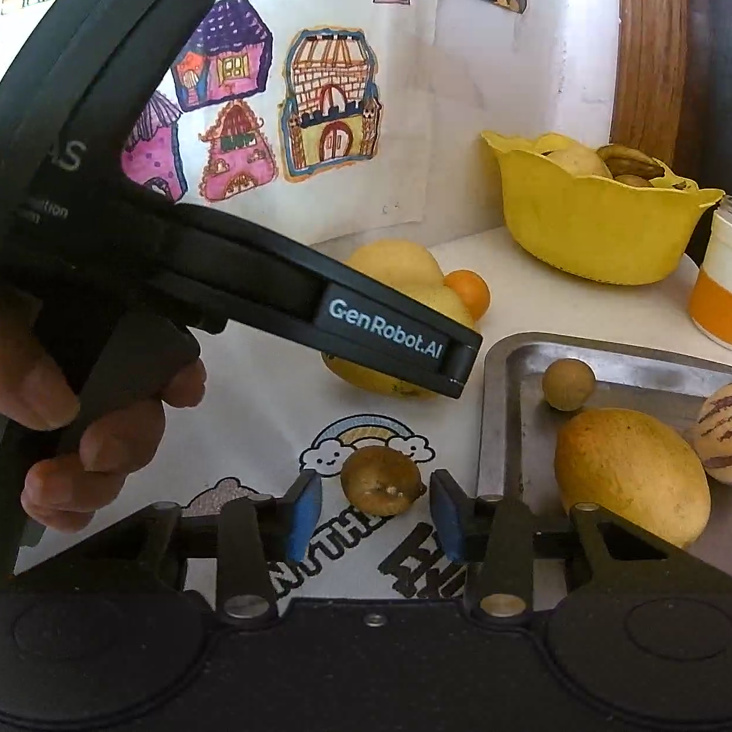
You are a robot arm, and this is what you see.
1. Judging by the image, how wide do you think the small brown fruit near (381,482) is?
The physical width of the small brown fruit near (381,482) comes out to 1 in.
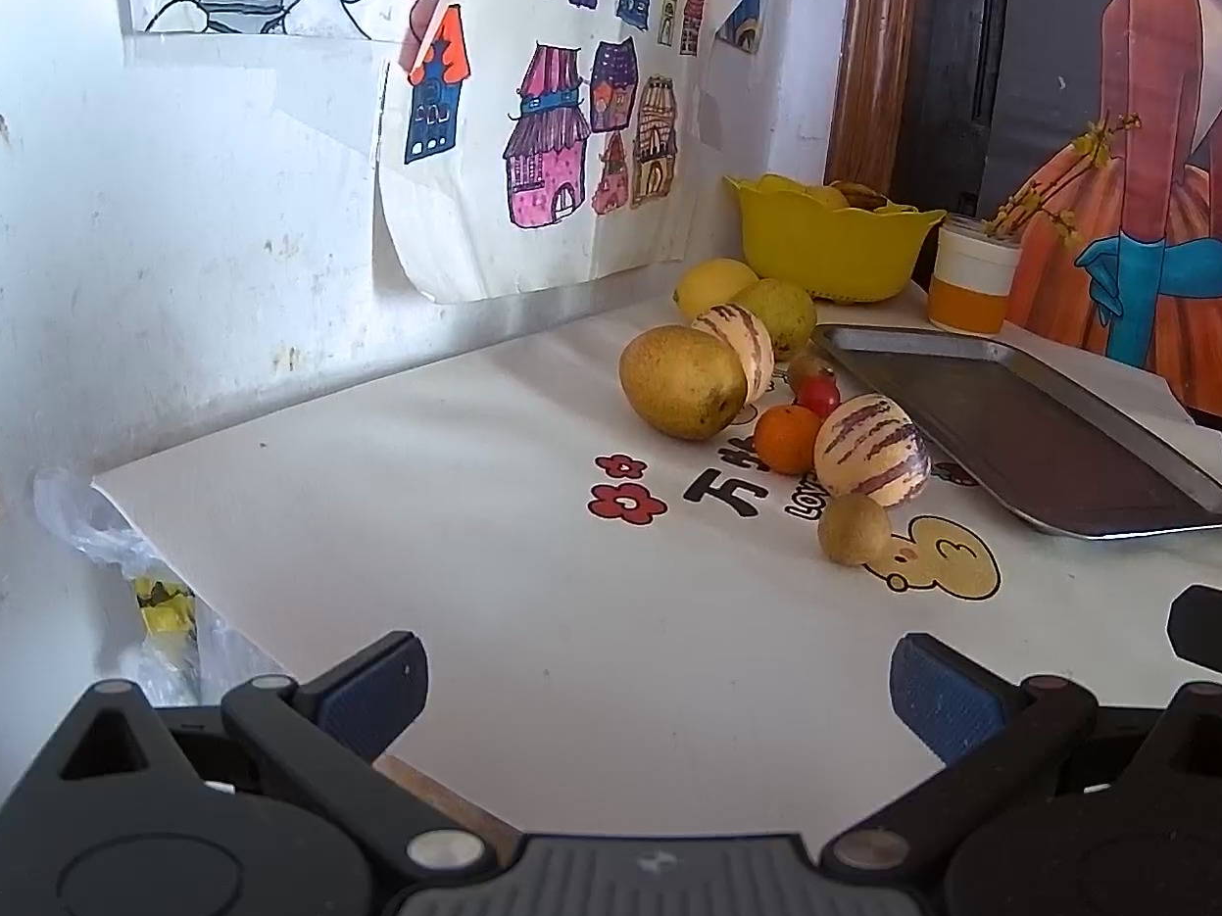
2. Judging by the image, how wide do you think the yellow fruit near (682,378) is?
The physical width of the yellow fruit near (682,378) comes out to 2 in.
